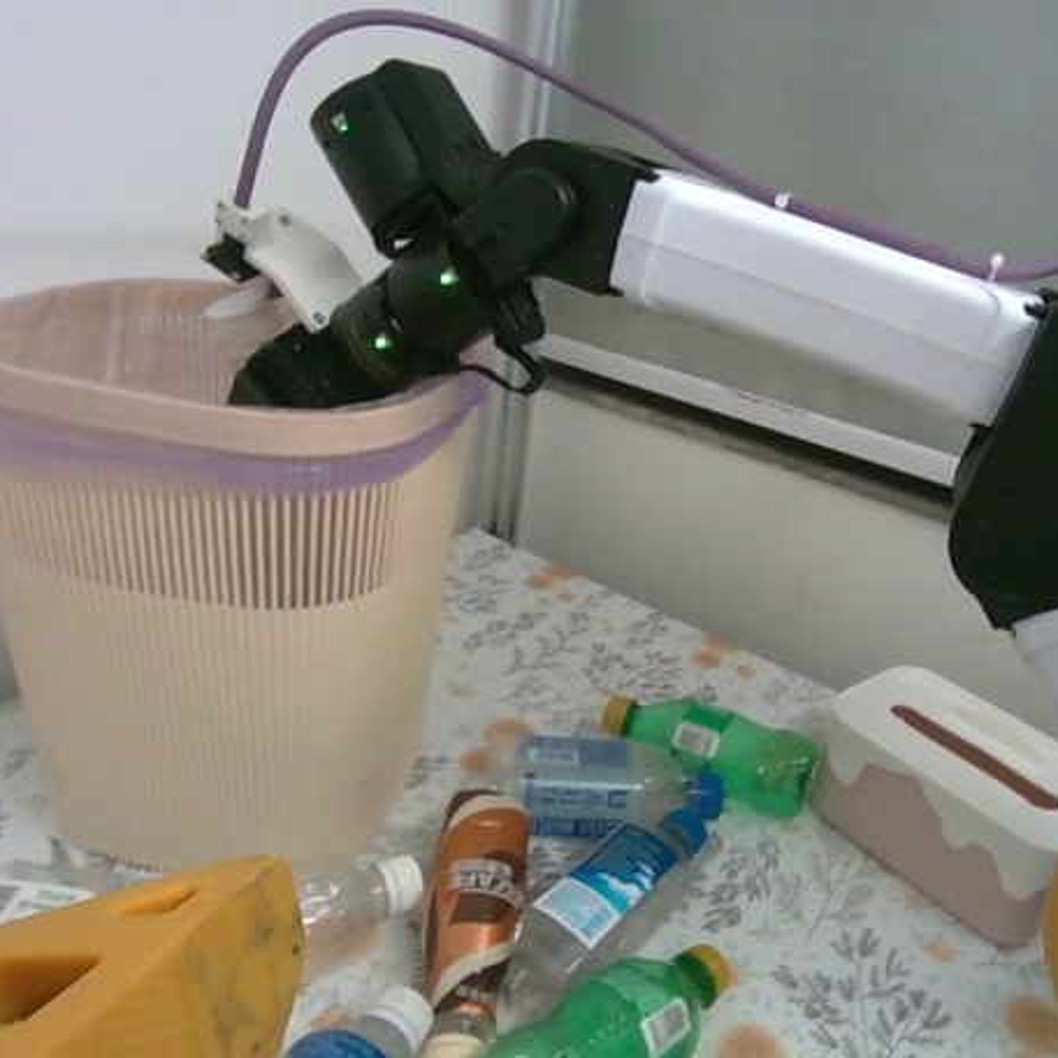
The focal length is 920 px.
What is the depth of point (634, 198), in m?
0.391
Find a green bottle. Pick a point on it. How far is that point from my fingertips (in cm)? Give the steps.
Where the fingertips would meet: pixel (672, 897), depth ≈ 9.3 cm
Green bottle: pixel (764, 764), depth ≈ 65.2 cm
Ahead = object depth − fingertip depth = 65.2 − 9.3 = 55.9 cm
Right of the fingertips ≈ 7.7 cm
Down from the fingertips ≈ 11.3 cm
Straight-line distance = √(ahead² + right² + down²) = √(55.9² + 7.7² + 11.3²) = 57.5 cm
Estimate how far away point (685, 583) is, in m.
1.053
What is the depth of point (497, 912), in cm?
48.6
